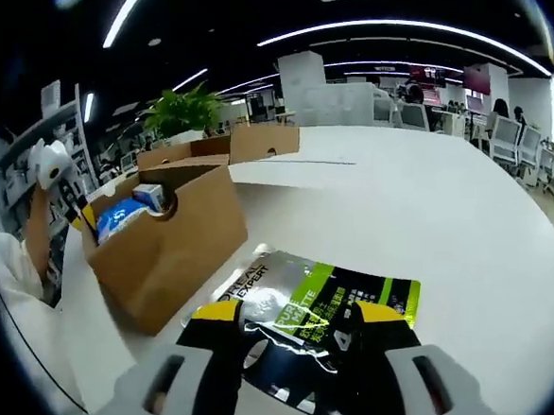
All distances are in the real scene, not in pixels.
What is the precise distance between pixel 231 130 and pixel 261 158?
0.199ft

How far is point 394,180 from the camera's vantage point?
29.9cm

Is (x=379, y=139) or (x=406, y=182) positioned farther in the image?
(x=379, y=139)

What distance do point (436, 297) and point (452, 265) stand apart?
0.047m

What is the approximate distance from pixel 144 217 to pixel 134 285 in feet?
0.171

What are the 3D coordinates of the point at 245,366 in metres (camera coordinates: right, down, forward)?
(-0.023, 0.105, 0.100)

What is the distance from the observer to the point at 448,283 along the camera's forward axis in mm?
116

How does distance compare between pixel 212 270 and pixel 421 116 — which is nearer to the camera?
pixel 212 270

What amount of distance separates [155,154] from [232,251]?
1.067ft

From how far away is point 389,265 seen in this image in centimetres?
15.6

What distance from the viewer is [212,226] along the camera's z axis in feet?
0.590

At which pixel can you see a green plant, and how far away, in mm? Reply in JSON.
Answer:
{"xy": [186, 106], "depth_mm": 670}

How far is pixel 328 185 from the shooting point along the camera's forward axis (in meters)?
0.322

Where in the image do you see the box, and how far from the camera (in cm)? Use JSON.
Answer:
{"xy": [172, 243], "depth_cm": 14.3}

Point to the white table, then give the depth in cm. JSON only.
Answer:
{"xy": [425, 211], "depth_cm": 20.8}

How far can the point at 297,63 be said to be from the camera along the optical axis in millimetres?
4231

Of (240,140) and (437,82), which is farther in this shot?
(437,82)

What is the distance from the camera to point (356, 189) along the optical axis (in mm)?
293

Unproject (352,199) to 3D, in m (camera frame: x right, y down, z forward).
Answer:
(0.107, -0.011, 0.269)

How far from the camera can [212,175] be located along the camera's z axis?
173 millimetres
